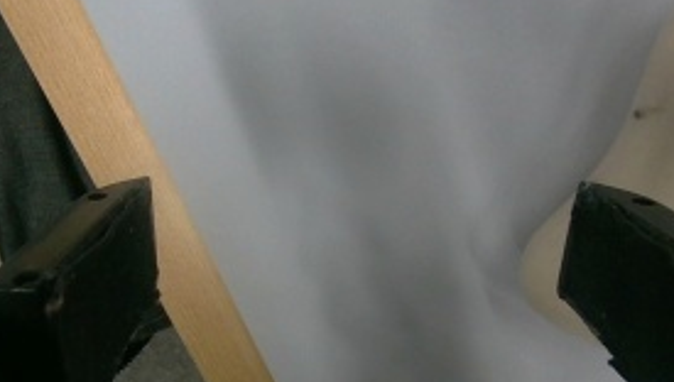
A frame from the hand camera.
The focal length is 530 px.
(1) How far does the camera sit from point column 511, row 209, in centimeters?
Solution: Estimated at 16.1 centimeters.
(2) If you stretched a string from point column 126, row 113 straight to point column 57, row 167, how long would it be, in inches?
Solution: Estimated: 2.4 inches.
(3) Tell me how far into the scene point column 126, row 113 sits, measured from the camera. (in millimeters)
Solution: Looks like 152 millimeters.
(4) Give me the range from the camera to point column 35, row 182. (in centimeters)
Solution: 19.3 centimeters, roughly.
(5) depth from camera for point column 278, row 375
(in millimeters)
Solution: About 180 millimeters from the camera.
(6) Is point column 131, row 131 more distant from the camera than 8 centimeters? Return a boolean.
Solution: True
